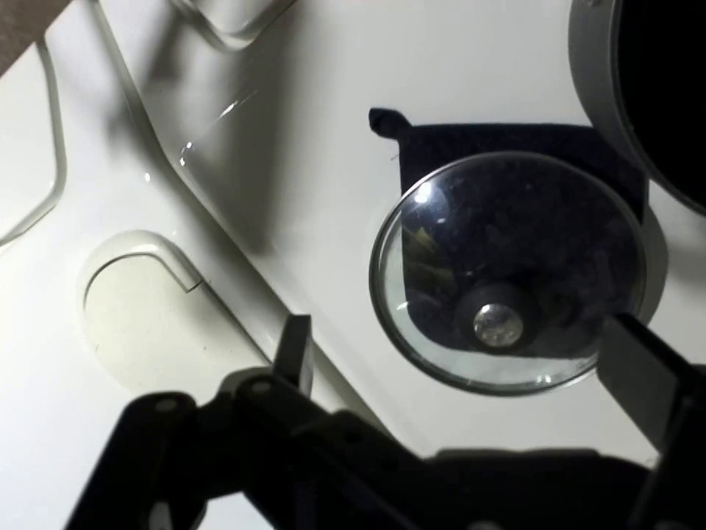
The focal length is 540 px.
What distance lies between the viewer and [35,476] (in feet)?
1.831

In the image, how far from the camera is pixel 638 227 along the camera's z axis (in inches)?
13.47

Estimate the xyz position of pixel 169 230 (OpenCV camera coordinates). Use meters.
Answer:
(-0.140, -0.027, 0.413)

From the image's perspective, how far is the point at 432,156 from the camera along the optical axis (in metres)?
0.356

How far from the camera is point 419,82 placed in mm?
345

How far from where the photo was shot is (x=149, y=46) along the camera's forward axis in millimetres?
388

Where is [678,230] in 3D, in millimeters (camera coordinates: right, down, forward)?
(213, -22, 353)

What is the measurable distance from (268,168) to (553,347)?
0.241 metres

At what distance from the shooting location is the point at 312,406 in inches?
4.21

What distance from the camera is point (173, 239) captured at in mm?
415

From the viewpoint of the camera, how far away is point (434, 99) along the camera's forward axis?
34.7 cm

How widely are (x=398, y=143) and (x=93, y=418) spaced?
38.4 cm

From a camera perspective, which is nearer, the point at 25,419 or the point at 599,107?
the point at 599,107

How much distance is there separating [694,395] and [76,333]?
0.479 m

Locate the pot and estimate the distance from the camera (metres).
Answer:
[593,65], 0.254 metres

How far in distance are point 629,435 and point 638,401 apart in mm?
329

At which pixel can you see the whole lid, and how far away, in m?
(523, 243), 0.362 m

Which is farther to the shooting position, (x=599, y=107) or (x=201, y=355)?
(x=201, y=355)

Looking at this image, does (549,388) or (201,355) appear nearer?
(549,388)
